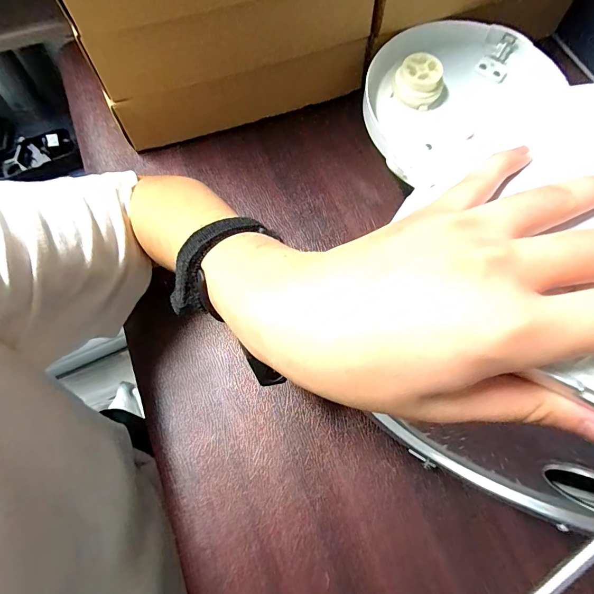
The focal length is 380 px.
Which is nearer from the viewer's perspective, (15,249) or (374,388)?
(374,388)

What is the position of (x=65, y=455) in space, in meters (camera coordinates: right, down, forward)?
(-0.164, 0.112, 0.271)

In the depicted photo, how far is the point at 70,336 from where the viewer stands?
1.012ft

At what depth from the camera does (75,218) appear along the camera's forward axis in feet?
0.81

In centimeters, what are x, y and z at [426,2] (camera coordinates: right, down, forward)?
(13.6, -31.0, 40.2)

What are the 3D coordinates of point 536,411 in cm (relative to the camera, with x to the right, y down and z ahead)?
(8.4, 4.0, 13.4)

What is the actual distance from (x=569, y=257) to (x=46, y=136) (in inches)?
23.97

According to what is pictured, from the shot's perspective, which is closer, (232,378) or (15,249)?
(15,249)

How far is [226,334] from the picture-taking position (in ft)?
1.15

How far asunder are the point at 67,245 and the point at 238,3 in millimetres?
253

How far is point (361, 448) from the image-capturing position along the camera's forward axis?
0.32m

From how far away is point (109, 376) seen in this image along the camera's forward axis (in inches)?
19.61

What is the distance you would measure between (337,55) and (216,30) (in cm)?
13.4

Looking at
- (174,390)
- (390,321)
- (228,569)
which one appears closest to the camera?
(390,321)

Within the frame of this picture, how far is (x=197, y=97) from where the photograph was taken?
15.46 inches

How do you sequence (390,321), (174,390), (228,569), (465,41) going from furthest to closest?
(465,41) → (174,390) → (228,569) → (390,321)

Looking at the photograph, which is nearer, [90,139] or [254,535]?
[254,535]

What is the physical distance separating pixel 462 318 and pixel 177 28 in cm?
34.8

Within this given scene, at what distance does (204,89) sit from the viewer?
0.39m

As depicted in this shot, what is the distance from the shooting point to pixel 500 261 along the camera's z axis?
0.379ft

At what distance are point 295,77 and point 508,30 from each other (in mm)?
239

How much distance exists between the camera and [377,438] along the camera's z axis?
1.045ft

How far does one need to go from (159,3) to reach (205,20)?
0.129 feet
